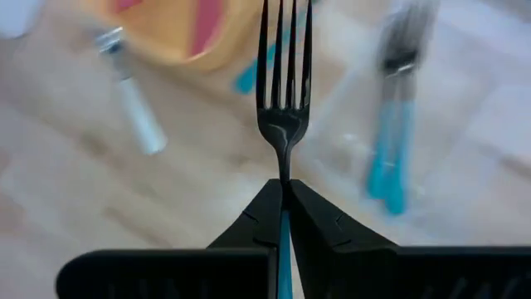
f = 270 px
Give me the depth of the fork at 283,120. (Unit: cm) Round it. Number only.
11
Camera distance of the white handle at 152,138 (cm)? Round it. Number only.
29
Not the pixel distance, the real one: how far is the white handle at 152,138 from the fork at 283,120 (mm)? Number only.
222
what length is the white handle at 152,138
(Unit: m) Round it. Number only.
0.09
